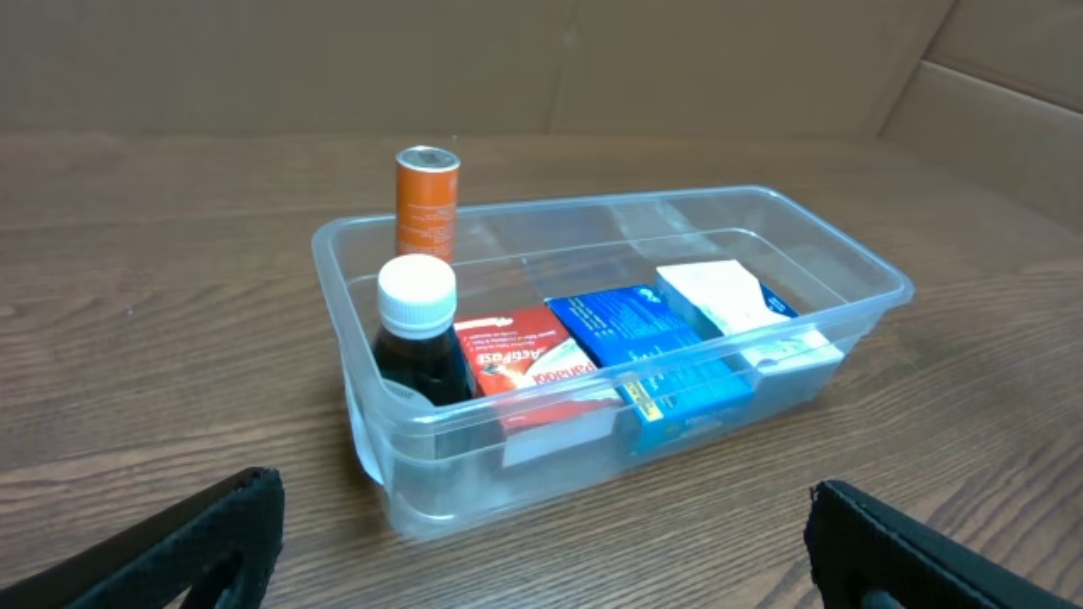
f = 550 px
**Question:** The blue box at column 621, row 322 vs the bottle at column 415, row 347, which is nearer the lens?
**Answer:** bottle

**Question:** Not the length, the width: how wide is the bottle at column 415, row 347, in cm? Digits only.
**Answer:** 3.1

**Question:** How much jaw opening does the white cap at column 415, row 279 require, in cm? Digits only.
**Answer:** 2.9

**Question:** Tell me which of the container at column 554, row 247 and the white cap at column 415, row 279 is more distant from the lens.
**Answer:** container

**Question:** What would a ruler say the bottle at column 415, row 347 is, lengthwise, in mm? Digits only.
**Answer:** 59

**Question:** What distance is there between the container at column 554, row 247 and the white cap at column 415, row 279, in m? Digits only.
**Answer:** 0.136

